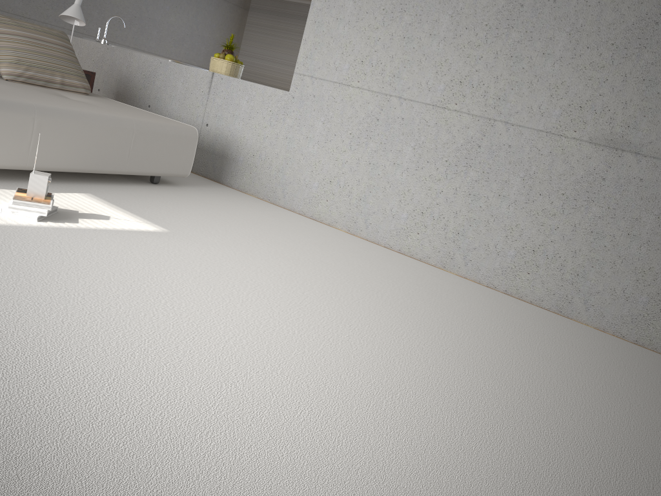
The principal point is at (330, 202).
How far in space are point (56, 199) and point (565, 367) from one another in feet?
10.1

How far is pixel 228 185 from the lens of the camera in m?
5.48

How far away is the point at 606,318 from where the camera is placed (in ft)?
12.5

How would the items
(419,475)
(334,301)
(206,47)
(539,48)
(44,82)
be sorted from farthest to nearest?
(206,47) > (44,82) > (539,48) > (334,301) > (419,475)

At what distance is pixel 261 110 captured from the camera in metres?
5.28

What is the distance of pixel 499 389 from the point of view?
2.43 metres

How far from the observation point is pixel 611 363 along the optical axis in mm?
3172

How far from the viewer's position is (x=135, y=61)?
20.2 ft

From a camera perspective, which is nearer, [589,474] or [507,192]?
[589,474]

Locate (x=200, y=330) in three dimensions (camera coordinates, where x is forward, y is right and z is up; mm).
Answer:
(2230, -508, -503)

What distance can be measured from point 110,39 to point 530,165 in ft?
21.9

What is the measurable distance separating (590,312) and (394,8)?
2713mm

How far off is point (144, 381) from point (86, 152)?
2.63 meters

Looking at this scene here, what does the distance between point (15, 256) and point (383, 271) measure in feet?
7.29

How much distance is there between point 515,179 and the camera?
410cm

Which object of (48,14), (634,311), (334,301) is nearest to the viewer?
(334,301)

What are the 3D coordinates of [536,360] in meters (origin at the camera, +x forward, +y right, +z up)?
(2.90, 1.05, -0.81)

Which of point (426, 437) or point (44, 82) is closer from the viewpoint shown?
point (426, 437)

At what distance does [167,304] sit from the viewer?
7.86 feet

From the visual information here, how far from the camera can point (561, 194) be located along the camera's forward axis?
3947mm

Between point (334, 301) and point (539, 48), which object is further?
point (539, 48)

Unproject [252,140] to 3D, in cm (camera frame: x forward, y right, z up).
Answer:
(533, -73, 58)

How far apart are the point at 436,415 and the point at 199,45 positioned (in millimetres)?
8894
